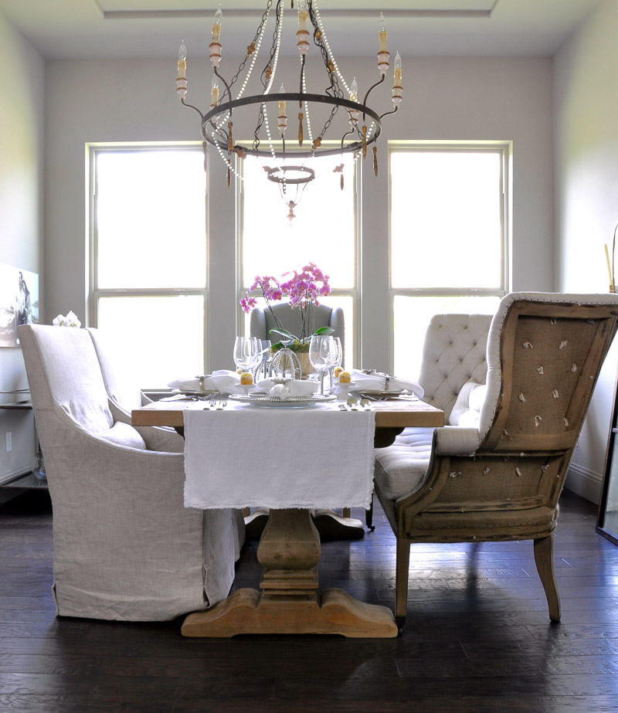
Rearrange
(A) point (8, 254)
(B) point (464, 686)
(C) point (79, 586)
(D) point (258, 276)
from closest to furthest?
(B) point (464, 686), (C) point (79, 586), (D) point (258, 276), (A) point (8, 254)

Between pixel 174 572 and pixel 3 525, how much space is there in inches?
67.2

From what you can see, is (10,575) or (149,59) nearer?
(10,575)

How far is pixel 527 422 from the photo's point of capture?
1894mm

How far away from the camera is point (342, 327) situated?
3.95 meters

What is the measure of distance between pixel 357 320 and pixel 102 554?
289 centimetres

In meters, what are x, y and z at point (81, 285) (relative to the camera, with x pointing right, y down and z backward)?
(-1.64, -0.51, -4.46)

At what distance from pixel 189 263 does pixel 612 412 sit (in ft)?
9.80

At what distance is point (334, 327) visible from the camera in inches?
154

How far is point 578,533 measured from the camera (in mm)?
3057

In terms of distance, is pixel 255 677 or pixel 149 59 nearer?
pixel 255 677

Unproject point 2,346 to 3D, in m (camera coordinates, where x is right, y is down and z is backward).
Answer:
(-1.85, -0.06, -3.73)

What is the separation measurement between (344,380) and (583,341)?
2.61 feet

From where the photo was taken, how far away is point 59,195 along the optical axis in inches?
176

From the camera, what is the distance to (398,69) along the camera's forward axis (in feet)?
7.79

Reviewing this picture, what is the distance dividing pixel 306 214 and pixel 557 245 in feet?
5.95

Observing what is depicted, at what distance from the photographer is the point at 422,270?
15.0 ft

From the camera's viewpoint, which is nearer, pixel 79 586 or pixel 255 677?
pixel 255 677

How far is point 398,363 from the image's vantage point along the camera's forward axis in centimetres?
457

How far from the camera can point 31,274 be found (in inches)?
165

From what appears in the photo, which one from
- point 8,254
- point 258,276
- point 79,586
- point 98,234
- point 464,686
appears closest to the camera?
point 464,686

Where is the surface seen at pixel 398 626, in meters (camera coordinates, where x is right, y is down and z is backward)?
(0.28, 0.84, -1.94)

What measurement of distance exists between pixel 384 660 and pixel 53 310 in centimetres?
358
